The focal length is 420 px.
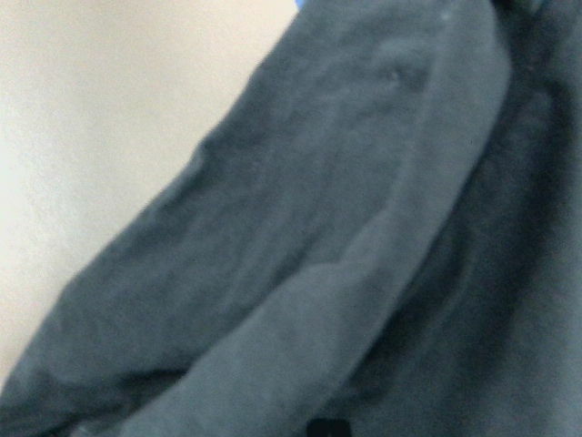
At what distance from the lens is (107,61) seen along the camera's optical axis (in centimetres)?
23.3

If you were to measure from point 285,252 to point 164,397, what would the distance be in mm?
78

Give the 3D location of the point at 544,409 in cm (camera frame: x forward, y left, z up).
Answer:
(15.6, -9.4, -7.1)

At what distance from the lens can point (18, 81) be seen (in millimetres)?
249

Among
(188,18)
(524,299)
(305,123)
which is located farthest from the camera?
(188,18)

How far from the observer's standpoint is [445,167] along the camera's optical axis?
182mm

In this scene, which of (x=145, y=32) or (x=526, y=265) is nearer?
(x=526, y=265)

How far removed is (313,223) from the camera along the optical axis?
191 millimetres

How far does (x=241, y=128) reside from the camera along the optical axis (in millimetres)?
207

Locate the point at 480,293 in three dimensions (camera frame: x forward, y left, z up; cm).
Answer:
(17.6, -7.9, -3.2)

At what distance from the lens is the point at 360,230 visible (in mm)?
186

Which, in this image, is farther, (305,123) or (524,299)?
(305,123)

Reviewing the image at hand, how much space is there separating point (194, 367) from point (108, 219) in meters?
0.098

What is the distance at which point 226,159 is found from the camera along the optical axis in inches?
8.09

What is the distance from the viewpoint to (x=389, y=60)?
193 millimetres

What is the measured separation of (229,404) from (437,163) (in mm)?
131

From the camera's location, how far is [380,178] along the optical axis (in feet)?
0.619

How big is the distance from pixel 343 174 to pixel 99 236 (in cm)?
13.6

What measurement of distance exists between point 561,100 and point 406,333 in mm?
119

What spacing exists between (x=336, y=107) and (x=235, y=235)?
7.6cm

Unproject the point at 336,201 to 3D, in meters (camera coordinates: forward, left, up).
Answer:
(0.192, -0.020, 0.007)

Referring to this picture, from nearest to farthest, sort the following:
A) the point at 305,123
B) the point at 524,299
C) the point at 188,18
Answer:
the point at 524,299, the point at 305,123, the point at 188,18

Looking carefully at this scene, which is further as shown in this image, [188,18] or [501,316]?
[188,18]
